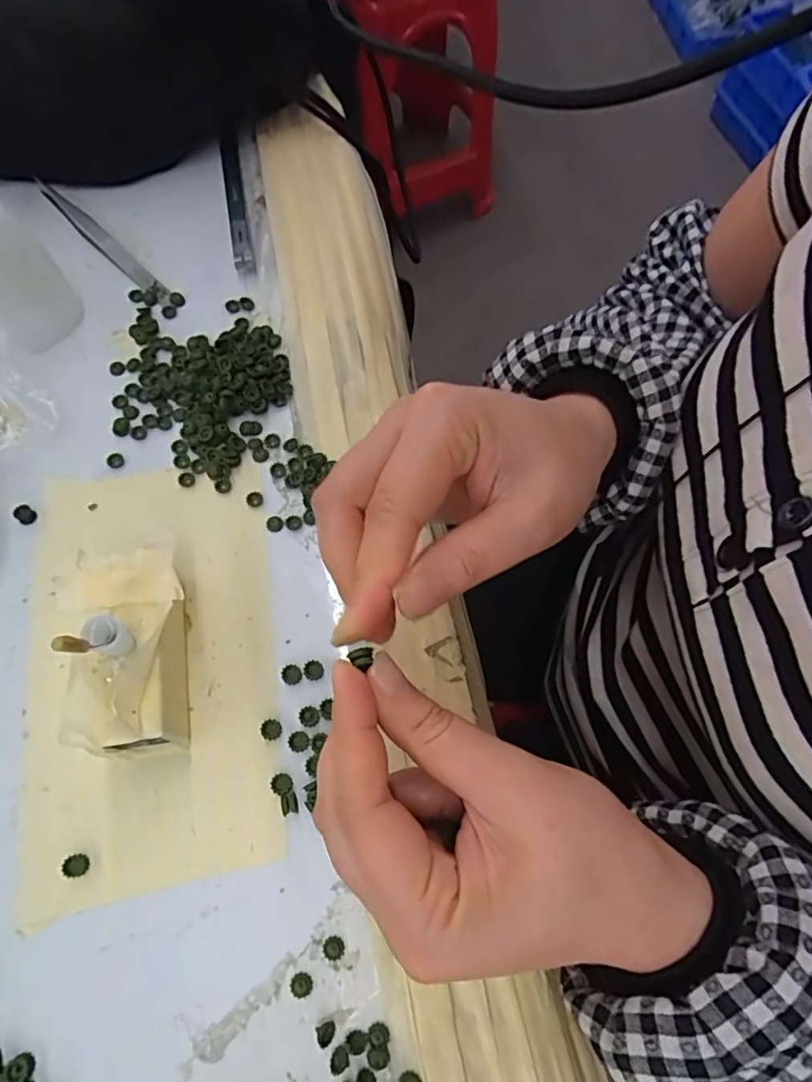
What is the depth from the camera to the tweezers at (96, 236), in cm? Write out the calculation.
Edge pixels: (38, 182), (168, 303)
Physical size across the line of sight ≈ 10.5 cm
Apparent size = √((168 − 38)² + (303 − 182)²) = 178 px
Focal length ≈ 570 px
Depth = focal length × physical size ÷ apparent size = 570 × 10.5 ÷ 178 = 33.6 cm
